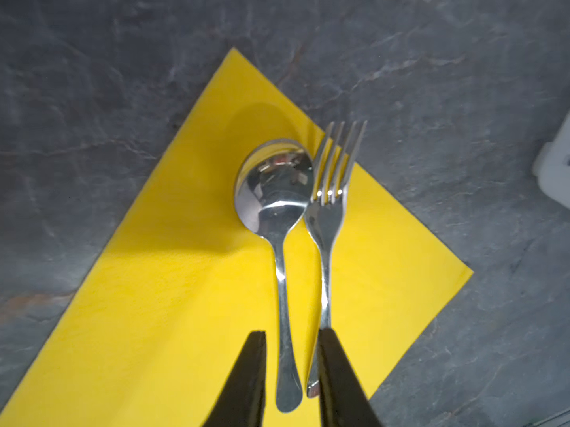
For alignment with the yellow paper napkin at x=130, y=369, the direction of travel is left.
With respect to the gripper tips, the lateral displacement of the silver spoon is 0.3 centimetres left.
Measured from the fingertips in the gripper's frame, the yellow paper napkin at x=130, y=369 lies 7.2 centimetres left, 3.7 centimetres down and 1.7 centimetres forward.
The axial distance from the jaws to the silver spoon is 3.7 centimetres.
